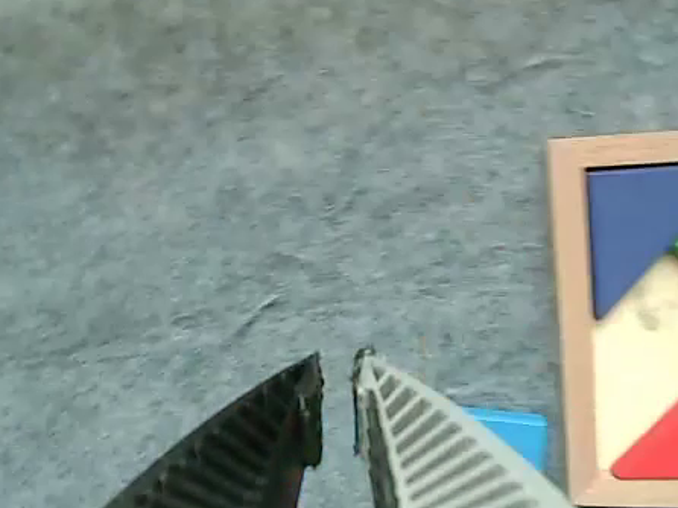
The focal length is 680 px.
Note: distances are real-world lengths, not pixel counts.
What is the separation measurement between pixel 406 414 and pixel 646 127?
0.160 m

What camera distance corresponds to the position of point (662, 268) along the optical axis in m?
0.223

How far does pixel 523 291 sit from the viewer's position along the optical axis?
23.1 cm

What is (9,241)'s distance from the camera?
0.254 metres

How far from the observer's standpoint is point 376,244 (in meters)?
0.236

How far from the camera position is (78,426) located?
0.256m

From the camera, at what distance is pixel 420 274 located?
235mm

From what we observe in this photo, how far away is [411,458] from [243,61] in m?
0.175

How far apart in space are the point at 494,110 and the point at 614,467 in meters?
0.125

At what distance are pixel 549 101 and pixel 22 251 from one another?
0.193 m

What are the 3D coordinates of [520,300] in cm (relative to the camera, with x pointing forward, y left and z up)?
(23.1, -6.2, -1.6)

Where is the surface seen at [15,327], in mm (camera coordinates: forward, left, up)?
(255, 119, -27)

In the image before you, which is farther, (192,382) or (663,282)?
(192,382)

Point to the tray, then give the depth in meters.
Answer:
(569, 323), 0.223 meters

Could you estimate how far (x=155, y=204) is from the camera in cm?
24.5

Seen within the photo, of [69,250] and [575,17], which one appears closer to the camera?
[575,17]

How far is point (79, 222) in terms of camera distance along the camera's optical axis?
0.819 feet
